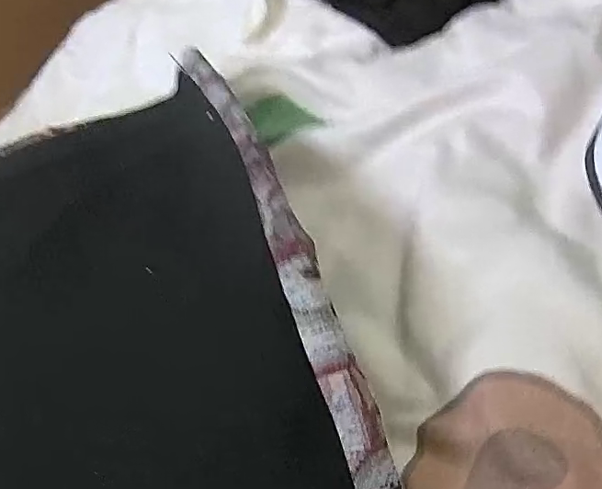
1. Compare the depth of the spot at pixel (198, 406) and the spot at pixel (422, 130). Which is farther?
The spot at pixel (422, 130).
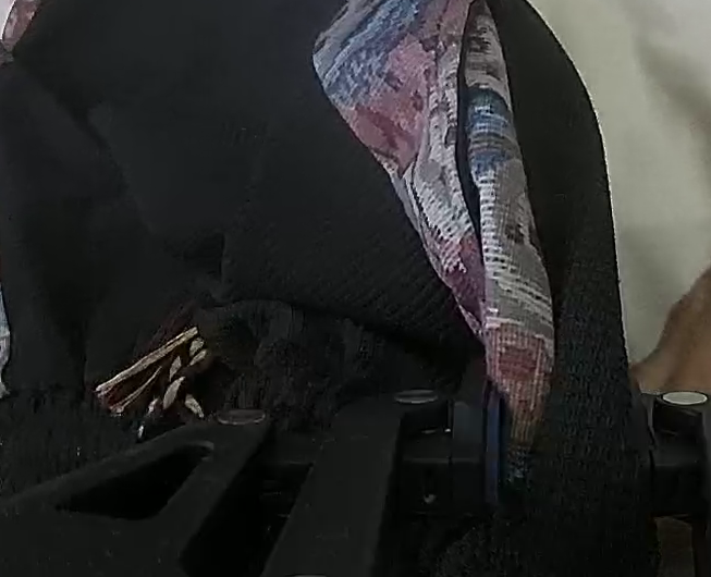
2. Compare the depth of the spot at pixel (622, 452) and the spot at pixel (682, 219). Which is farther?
The spot at pixel (682, 219).
